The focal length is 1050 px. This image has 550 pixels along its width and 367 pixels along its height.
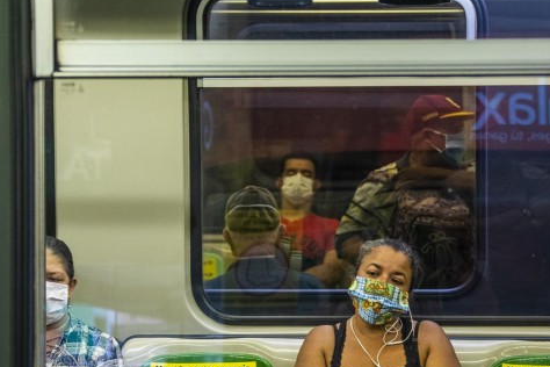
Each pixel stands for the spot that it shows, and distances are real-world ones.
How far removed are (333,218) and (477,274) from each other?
2.00 ft

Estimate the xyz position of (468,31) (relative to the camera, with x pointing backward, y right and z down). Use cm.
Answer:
(-389, 72, -56)

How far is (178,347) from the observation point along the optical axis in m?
4.05

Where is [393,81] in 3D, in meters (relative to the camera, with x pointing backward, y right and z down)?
(-3.87, 0.44, -0.38)

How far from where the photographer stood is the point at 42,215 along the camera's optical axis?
2.09m

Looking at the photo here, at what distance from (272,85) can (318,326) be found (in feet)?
3.09

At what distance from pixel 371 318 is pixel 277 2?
120 cm

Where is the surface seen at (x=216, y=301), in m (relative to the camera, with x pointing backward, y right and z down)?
(-4.17, -0.23, 0.47)

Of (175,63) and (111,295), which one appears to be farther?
(111,295)

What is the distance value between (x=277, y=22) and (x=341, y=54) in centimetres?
186

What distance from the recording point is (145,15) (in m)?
4.05

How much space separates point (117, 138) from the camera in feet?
13.9

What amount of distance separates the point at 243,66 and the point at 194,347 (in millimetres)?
2229

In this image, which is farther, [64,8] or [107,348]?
[107,348]

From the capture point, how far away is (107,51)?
203cm

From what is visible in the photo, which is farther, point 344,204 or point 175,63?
point 344,204

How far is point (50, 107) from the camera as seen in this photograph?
4.03 metres

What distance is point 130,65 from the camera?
2026mm

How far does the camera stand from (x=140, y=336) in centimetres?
411

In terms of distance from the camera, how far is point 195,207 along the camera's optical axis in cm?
416

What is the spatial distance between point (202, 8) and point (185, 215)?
0.81 meters
